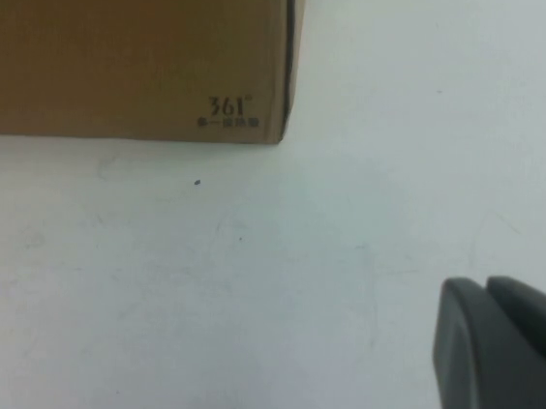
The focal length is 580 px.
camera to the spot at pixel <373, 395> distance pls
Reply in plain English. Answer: Estimated at 9.2 in.
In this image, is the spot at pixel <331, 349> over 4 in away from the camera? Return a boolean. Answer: true
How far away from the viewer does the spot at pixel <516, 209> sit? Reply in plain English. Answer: About 12.3 in from the camera.
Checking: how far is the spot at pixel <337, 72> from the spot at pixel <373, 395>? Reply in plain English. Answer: Best guess: 10.1 in.
